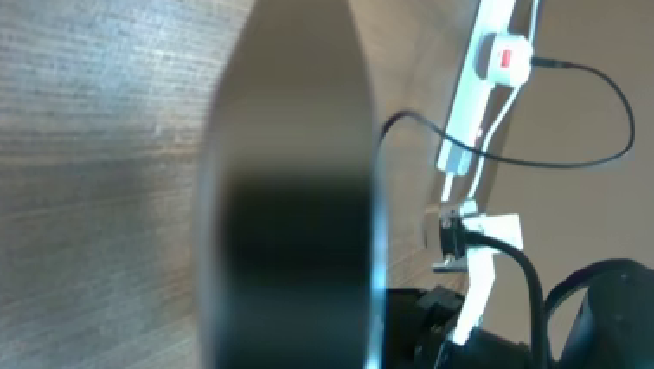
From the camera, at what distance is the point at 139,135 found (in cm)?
20.0

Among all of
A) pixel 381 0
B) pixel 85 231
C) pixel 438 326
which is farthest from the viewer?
pixel 381 0

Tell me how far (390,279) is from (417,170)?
0.110 m

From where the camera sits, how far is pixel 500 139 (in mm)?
902

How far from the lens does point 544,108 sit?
92.1 cm

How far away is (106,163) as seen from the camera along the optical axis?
19.0cm

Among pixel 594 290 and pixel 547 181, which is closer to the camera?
pixel 594 290

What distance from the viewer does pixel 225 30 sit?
0.742 feet

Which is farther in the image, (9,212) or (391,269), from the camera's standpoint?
(391,269)

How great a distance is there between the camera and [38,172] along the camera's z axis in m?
0.167

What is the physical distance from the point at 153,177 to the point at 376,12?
19.9cm

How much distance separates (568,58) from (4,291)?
0.905m

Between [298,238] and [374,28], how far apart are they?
32.1cm

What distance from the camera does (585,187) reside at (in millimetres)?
909

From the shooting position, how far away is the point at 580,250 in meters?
0.924

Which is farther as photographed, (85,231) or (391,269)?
(391,269)

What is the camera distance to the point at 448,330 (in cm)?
30.9

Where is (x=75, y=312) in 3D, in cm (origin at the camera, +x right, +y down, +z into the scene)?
(-9.0, 4.6, 19.8)

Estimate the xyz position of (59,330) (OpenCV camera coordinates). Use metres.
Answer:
(-0.093, 0.051, 0.194)

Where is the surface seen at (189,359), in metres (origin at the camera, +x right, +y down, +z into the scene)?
(-0.067, 0.085, 0.274)

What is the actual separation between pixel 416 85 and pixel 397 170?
0.072 meters

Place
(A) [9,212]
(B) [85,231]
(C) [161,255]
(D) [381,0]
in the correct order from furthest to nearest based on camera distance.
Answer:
(D) [381,0] > (C) [161,255] > (B) [85,231] > (A) [9,212]

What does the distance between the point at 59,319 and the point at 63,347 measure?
1.3 centimetres
